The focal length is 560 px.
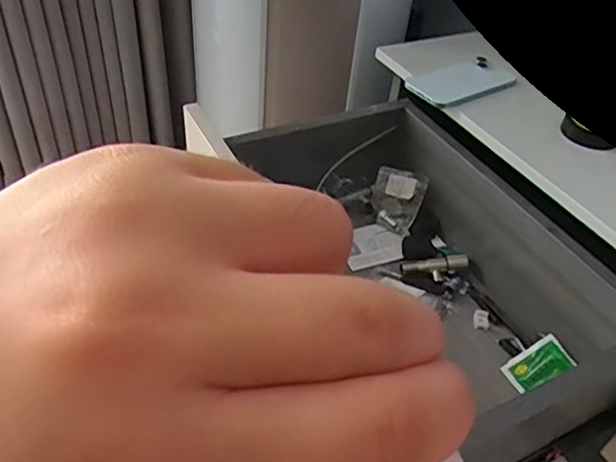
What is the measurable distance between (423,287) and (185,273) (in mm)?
643

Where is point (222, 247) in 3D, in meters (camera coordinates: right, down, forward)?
(-0.015, 0.003, 0.096)

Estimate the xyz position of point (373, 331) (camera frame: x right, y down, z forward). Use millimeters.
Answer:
(11, 18, 97)

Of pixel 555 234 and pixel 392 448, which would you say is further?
pixel 555 234

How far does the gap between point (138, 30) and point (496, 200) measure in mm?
767

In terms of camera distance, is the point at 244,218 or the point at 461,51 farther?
the point at 461,51

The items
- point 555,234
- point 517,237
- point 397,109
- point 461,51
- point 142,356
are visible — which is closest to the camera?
point 142,356

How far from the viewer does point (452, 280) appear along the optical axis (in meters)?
0.713

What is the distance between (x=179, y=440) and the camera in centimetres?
7.9

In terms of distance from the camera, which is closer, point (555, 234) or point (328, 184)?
point (555, 234)

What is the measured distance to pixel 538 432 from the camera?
0.512 m

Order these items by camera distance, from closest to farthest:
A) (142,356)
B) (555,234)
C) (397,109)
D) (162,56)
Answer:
(142,356) < (555,234) < (397,109) < (162,56)

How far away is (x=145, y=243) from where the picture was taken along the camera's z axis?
0.285 ft

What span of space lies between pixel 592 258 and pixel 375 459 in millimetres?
568

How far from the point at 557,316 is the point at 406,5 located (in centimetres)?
52.2

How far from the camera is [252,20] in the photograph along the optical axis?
90.7 centimetres

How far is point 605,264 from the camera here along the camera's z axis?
0.568m

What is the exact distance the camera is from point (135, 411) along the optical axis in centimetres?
7.7

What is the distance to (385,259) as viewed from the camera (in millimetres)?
742

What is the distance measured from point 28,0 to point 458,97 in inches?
30.58

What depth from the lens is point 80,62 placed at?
109.9cm

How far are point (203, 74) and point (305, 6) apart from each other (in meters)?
0.241

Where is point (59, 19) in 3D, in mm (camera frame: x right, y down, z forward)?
(-456, -388, 1024)
